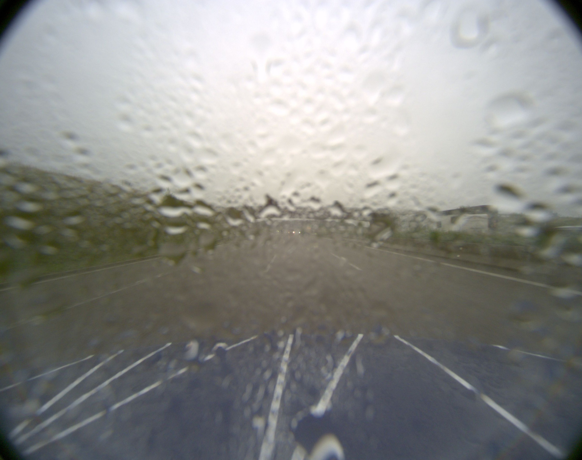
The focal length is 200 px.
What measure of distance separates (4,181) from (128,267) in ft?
47.0

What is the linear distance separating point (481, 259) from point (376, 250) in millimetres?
8328

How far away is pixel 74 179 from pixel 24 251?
17.1 metres

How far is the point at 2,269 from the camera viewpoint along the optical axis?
9.19m

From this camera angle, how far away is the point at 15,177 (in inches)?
631

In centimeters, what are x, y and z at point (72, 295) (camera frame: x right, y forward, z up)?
(-630, 587, -182)

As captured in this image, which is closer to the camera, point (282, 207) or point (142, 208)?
point (142, 208)

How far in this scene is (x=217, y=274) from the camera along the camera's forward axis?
318 inches

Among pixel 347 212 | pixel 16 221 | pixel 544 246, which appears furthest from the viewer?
pixel 347 212

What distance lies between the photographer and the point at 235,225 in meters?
63.2

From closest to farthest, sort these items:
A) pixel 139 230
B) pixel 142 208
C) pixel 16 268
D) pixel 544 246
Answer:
1. pixel 544 246
2. pixel 16 268
3. pixel 139 230
4. pixel 142 208

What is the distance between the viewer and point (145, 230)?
70.9 ft

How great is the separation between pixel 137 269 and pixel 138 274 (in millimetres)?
1718

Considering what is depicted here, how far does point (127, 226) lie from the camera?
19.7 meters

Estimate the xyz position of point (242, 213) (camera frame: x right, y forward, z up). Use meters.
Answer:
(-17.07, 70.41, 6.51)

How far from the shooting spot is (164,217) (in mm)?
28759

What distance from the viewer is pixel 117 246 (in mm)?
16259

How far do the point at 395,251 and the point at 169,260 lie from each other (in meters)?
15.1

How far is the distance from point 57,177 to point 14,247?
15212 millimetres

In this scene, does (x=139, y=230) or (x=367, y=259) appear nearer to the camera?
(x=367, y=259)

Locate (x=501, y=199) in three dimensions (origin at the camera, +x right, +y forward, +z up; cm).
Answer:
(1945, 1894, 305)

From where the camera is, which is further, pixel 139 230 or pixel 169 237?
pixel 169 237

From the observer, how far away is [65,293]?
6.07 metres
